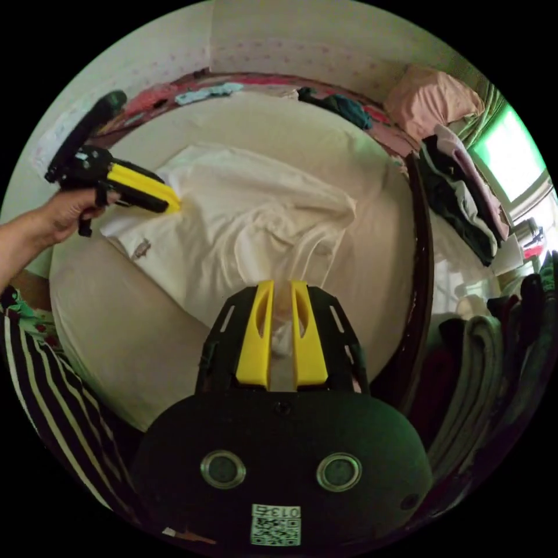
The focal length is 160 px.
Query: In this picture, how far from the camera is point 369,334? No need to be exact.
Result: Approximately 21cm.
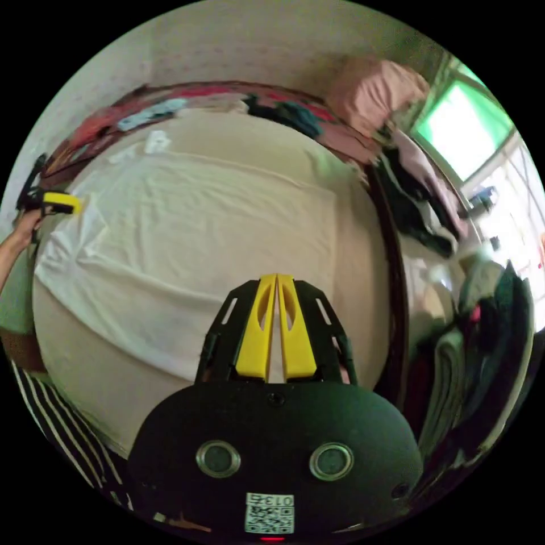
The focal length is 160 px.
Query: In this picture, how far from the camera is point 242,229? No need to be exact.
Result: Approximately 26cm.
